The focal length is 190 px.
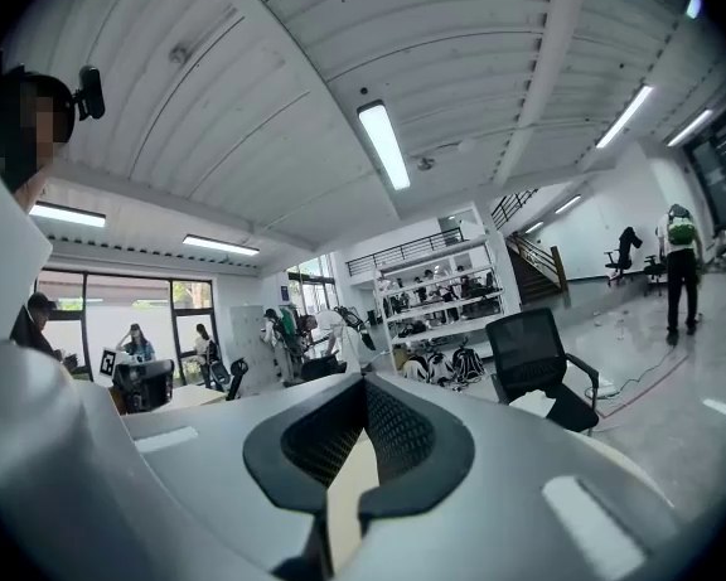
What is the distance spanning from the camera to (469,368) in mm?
2238

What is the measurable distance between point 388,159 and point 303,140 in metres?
0.824

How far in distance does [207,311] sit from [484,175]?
605.4cm

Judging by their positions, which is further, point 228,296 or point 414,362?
point 228,296

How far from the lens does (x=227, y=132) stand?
1085 millimetres

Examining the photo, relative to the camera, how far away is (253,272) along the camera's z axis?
4471mm

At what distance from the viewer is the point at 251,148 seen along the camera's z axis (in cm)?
133.2

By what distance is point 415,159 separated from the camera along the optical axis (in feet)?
5.593

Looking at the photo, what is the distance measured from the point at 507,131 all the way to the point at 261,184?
120.25 inches

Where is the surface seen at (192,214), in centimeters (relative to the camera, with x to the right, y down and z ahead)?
(-202.2, -87.0, 169.6)

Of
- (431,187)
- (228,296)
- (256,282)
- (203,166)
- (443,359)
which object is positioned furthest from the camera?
(256,282)

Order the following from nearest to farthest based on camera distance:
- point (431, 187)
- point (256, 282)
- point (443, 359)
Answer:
1. point (443, 359)
2. point (431, 187)
3. point (256, 282)

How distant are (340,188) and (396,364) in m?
2.719

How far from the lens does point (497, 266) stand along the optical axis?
2.740 m

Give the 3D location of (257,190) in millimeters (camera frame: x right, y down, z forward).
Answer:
(-1276, -1192, 1953)

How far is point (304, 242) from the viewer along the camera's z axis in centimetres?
370.4

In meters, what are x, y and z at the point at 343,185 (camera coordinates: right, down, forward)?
(-0.260, -1.378, 2.292)

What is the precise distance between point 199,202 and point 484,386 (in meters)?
4.120

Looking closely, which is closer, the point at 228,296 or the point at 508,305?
the point at 508,305

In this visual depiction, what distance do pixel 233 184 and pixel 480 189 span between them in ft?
12.528

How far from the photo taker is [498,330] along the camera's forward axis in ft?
3.662

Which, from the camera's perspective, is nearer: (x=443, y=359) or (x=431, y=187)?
(x=443, y=359)

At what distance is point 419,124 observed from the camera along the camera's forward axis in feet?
4.846
